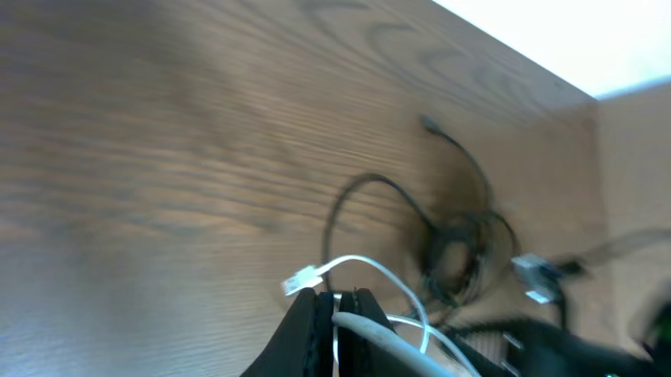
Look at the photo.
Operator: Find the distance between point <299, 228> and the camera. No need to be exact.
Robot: 13in
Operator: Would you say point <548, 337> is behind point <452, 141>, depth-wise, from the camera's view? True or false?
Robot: False
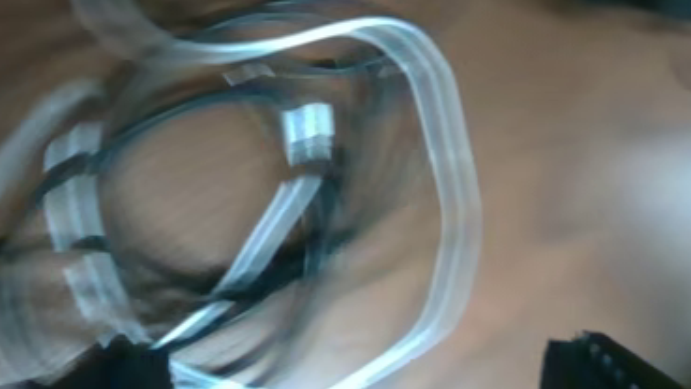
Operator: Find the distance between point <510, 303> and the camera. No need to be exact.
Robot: 13in
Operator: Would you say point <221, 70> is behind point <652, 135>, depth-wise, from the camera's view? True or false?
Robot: False
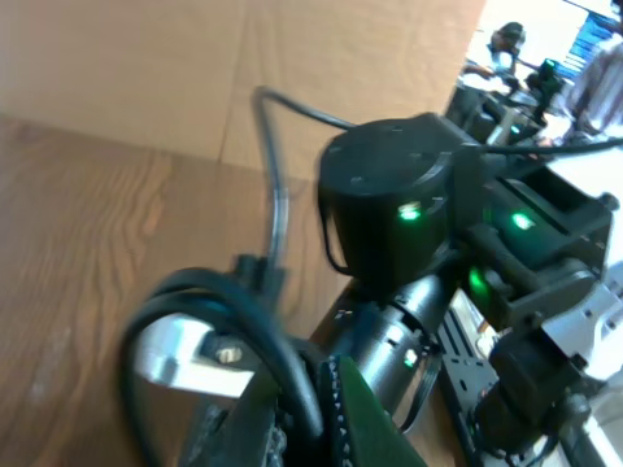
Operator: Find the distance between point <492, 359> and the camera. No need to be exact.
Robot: 15in
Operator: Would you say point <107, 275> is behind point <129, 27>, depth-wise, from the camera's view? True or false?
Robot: False
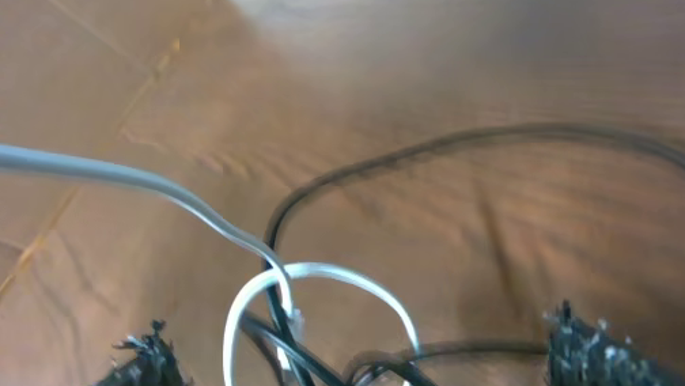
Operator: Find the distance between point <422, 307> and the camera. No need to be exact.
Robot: 9in
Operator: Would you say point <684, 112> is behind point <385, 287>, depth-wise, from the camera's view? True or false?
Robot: False
